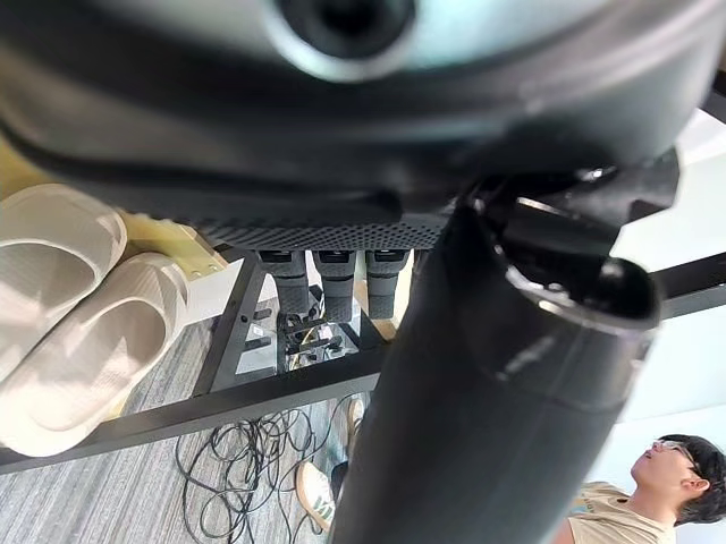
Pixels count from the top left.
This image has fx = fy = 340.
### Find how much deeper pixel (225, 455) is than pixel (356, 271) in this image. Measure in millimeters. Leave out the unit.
619

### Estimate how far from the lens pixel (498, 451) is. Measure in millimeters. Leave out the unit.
54

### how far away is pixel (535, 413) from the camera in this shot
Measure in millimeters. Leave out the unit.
52

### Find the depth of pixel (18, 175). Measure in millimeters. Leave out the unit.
319

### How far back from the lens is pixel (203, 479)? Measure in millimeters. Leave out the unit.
717

